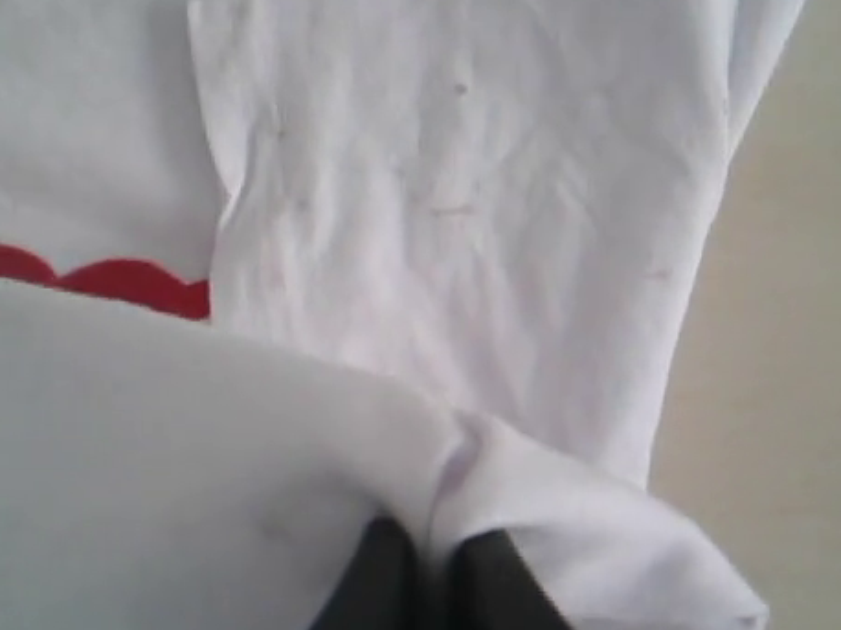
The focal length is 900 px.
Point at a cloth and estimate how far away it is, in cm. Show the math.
Pixel: (474, 146)
Edges: (191, 34), (716, 207)
Span in pixels = sqrt((716 - 191)**2 + (207 - 34)**2) = 553 px
Real span ~ 15.7 cm
Depth = focal length * real span / span in pixels = 900 * 15.7 / 553 = 25.6 cm
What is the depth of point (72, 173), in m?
0.263
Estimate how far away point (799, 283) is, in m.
0.251
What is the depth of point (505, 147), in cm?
25.6
